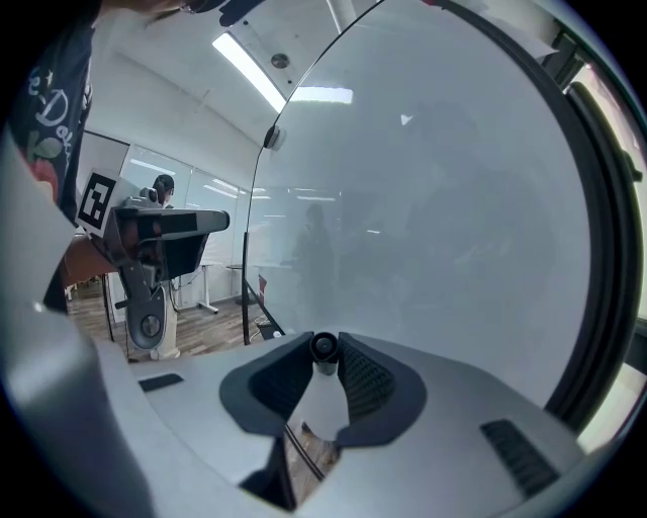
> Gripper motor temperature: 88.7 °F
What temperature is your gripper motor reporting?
88.7 °F
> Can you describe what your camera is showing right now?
A fisheye view over a grey and black gripper shows a large, glossy whitish panel, with a person's arm and a handheld device bearing a square tag on the left, in a bright room with a wood-look floor.
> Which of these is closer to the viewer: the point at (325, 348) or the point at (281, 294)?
The point at (325, 348) is closer to the camera.
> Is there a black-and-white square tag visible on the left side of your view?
Yes, there is.
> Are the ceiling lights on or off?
The ceiling lights are on.
